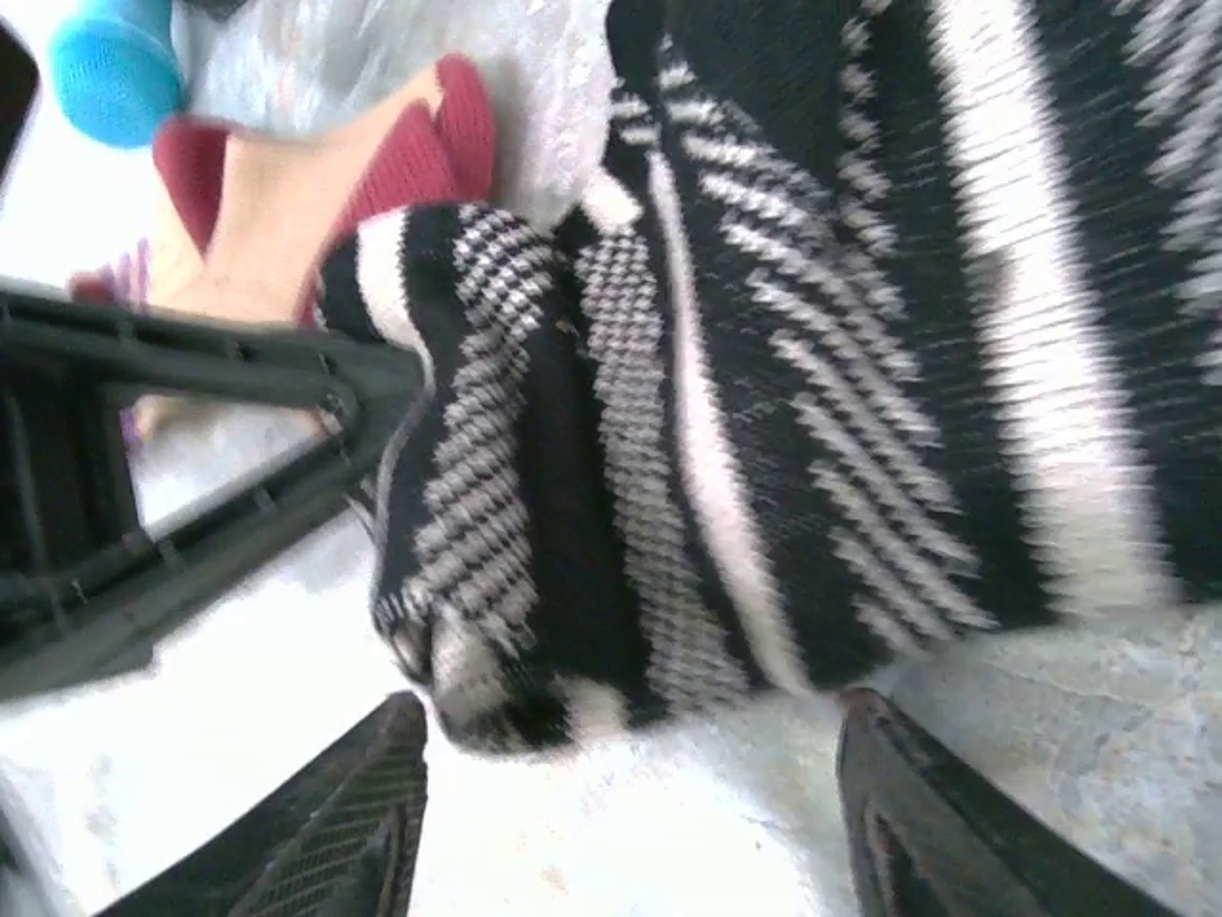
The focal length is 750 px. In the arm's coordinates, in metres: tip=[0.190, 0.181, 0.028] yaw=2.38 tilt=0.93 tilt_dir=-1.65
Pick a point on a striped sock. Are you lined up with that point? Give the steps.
Striped sock: at (802, 344)
Spot straight below the gripper: (728, 717)
Gap right in the picture ≈ 0.026 m
Gap up in the picture ≈ 0.047 m
Picture right, in the arm's axes = (cos(yaw), sin(yaw)) = (cos(2.38), sin(2.38)) = (-0.724, 0.690)
Picture up, in the arm's axes = (-sin(yaw), cos(yaw)) = (-0.690, -0.724)
Move = gap right × picture right + gap up × picture up = 0.026 × (-0.724, 0.690) + 0.047 × (-0.690, -0.724) = (-0.051, -0.016) m
Goal = tip + move = (0.190, 0.181) + (-0.051, -0.016) = (0.139, 0.165) m
Distance to move = √((-0.051)² + (-0.016)²) = 0.053 m
Lined up (within 0.02 m)? 0.053 ≥ 0.02, so no
